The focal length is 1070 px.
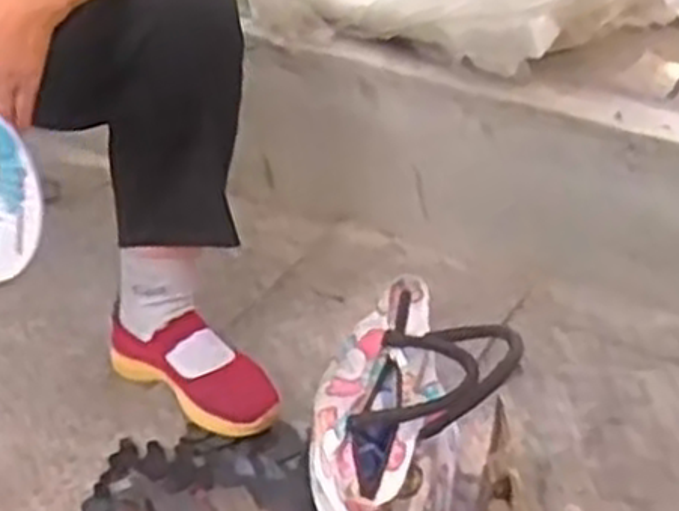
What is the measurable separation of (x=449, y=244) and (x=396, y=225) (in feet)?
0.27

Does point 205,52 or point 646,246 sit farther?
point 646,246

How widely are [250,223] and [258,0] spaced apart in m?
0.32

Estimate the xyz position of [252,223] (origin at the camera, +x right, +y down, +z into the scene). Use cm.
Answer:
(-12.4, -4.5, 151.4)

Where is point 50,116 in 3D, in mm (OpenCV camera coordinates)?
(-287, -138, 1059)

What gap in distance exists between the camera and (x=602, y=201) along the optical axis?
1.24 meters

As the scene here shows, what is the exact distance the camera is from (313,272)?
1.37m

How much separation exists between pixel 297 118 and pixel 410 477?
0.66 meters

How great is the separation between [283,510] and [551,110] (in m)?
0.54

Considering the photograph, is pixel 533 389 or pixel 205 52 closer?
pixel 533 389

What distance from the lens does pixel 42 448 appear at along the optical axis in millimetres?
1107

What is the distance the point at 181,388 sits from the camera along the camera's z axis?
3.693 feet

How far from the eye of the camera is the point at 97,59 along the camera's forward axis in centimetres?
102.7

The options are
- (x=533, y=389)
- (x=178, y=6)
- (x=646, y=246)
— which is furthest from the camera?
(x=646, y=246)

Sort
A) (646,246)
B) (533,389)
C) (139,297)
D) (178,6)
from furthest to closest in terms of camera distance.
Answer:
(646,246)
(139,297)
(178,6)
(533,389)

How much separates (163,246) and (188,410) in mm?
175

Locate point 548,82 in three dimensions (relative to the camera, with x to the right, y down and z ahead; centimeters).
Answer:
(25.5, -21.1, 129.9)

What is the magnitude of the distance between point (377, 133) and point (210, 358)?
1.315 feet

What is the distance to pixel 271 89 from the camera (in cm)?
143.6

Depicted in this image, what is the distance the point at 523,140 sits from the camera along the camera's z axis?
1265 mm

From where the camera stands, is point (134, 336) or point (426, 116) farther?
point (426, 116)

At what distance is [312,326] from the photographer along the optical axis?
1.29 m

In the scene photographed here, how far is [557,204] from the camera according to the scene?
4.185 feet
